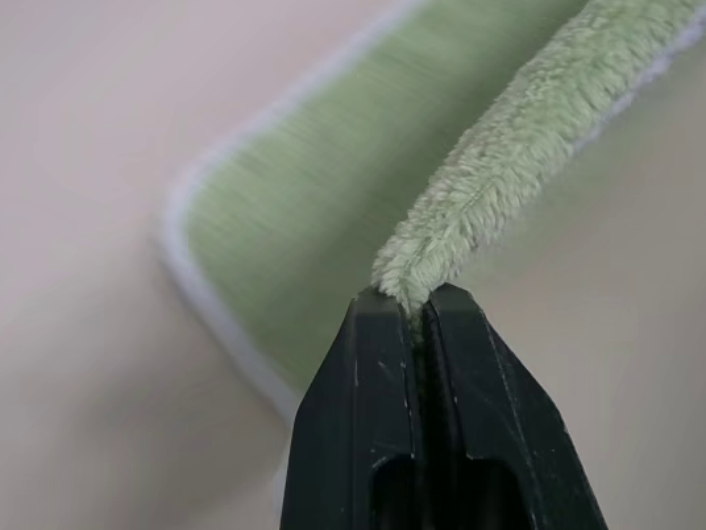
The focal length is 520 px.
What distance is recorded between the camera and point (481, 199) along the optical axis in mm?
87

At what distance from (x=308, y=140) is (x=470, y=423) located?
6.16 inches

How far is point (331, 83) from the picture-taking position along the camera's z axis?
20.9 centimetres

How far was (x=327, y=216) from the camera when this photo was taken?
0.607ft

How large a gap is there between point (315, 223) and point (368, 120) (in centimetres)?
4.7

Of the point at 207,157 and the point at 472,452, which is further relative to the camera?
the point at 207,157

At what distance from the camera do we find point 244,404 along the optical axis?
0.162m

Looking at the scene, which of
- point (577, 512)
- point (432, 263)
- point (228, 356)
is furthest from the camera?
point (228, 356)

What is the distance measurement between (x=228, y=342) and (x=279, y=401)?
2.8cm

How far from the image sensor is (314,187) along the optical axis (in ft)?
0.627

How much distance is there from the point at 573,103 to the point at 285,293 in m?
0.113

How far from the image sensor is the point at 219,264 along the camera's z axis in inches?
7.35

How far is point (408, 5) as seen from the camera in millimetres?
219

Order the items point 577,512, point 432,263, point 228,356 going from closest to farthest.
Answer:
point 577,512 → point 432,263 → point 228,356

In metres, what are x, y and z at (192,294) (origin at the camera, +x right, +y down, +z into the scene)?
(-0.056, 0.010, 0.183)

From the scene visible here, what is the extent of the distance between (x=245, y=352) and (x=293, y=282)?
28 mm

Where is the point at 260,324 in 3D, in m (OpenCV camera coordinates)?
(-0.031, 0.020, 0.174)

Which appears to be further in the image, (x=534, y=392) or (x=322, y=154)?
(x=322, y=154)

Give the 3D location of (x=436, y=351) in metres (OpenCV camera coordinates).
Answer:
(0.011, 0.012, 0.072)

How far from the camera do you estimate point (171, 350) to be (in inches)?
6.91

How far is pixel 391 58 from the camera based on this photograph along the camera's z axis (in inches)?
8.19

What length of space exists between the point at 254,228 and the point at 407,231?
11.1 centimetres
